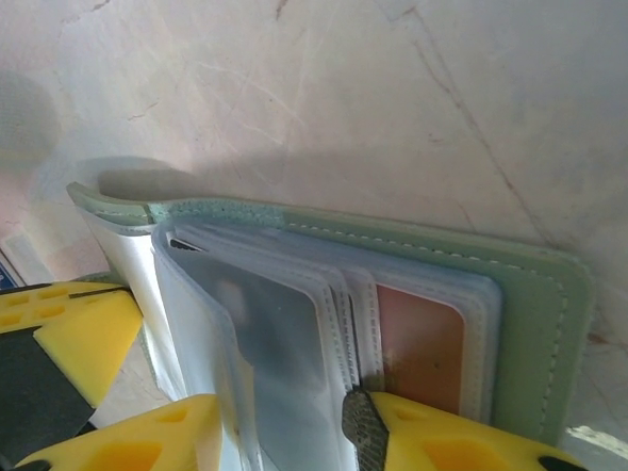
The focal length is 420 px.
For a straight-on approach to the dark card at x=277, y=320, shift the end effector zero centimetres to the left and two centimetres up.
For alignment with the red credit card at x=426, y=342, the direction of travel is right.
